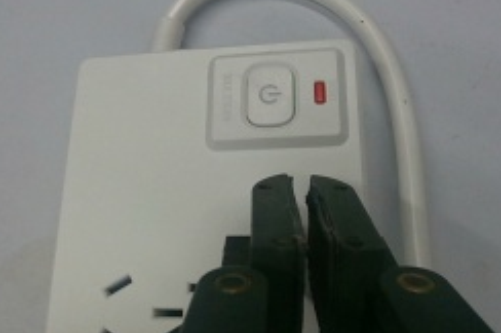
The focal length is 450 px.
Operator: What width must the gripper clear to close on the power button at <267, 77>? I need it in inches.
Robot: Probably around 0.5 inches.
